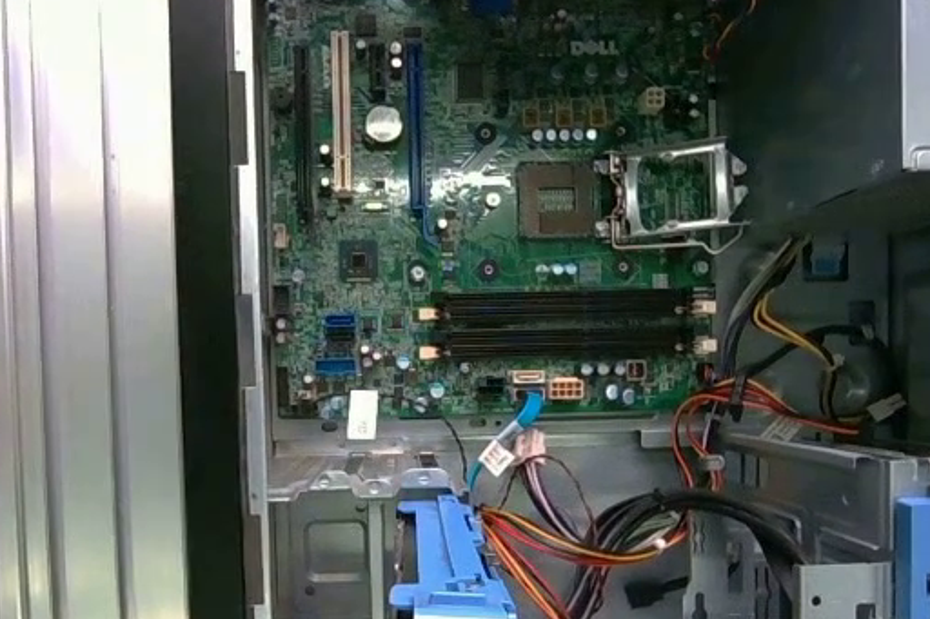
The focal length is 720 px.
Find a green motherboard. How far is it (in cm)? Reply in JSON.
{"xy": [502, 191], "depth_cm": 39.7}
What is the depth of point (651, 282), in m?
0.40
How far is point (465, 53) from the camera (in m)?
0.39
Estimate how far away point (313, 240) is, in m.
0.40
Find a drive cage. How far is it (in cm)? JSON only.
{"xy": [811, 572], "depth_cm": 25.8}
